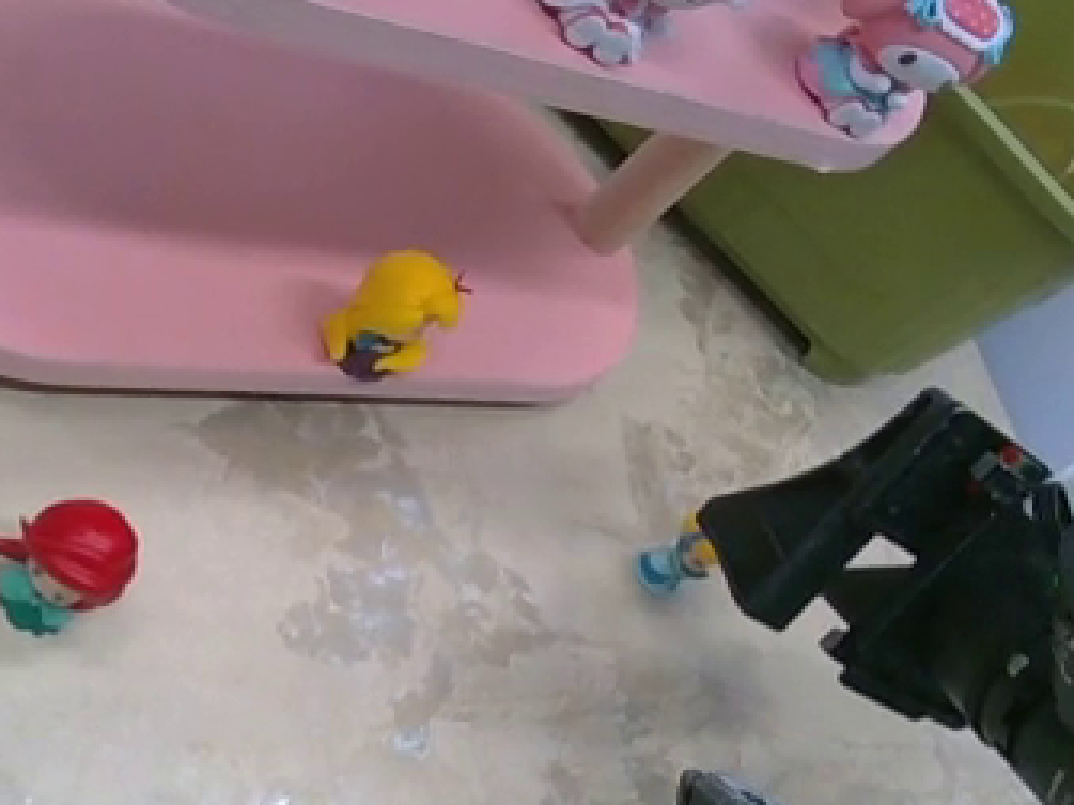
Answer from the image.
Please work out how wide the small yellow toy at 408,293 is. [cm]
3.0 centimetres

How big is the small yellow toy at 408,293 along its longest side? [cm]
5.8 centimetres

